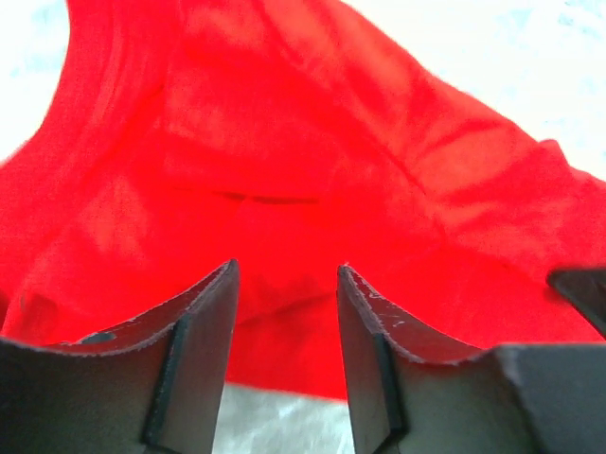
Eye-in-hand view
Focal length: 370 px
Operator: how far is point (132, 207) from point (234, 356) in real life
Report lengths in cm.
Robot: Close to 10.3 cm.
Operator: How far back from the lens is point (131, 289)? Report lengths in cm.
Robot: 19.5 cm from the camera.
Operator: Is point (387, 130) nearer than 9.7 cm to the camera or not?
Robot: no
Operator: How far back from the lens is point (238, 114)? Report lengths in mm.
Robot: Its depth is about 213 mm.
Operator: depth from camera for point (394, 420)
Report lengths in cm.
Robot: Depth: 6.3 cm.
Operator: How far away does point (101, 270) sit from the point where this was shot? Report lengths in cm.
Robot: Depth: 18.8 cm.
